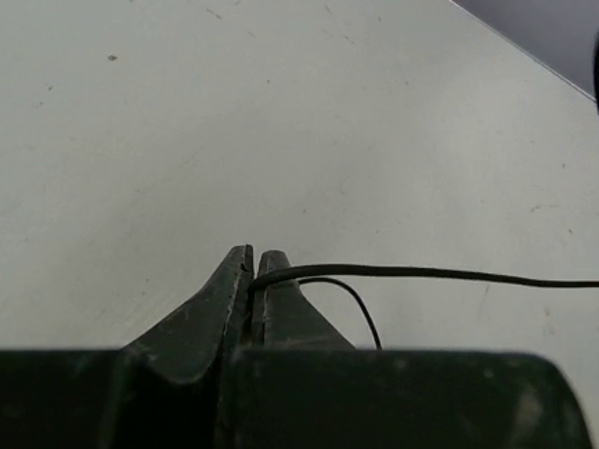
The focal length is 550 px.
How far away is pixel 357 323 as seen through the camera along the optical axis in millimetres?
353

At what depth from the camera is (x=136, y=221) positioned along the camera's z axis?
13.00 inches

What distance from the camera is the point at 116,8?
421mm

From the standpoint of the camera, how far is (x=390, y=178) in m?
0.435

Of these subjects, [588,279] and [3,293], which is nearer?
[3,293]

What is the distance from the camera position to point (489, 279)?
416 mm

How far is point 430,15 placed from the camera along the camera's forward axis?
0.600 meters

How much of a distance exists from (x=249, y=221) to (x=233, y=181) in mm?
33

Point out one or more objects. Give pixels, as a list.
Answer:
- cord (469, 275)

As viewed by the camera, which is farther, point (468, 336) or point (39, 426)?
point (468, 336)

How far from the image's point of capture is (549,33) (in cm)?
66.4

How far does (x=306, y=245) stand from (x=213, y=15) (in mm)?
229

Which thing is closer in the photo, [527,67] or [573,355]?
[573,355]

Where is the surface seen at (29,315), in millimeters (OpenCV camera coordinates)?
(-141, 48, 279)

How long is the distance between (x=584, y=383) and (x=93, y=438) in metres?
0.435

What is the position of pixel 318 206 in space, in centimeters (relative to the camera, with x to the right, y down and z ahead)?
(1.4, -1.3, 39.1)

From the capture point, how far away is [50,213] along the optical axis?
1.022 feet

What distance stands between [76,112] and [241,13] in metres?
0.194
